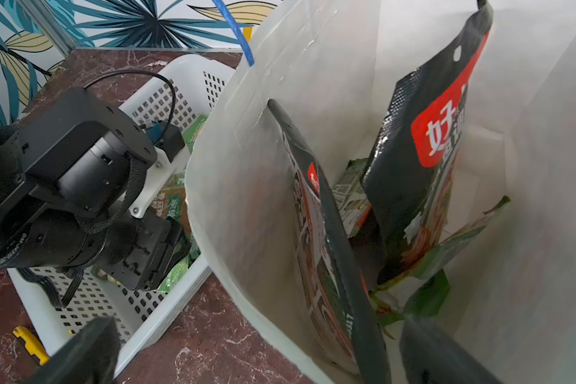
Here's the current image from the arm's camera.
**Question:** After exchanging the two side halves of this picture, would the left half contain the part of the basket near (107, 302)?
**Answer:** No

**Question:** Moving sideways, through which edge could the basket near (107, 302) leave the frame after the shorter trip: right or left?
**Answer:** Left

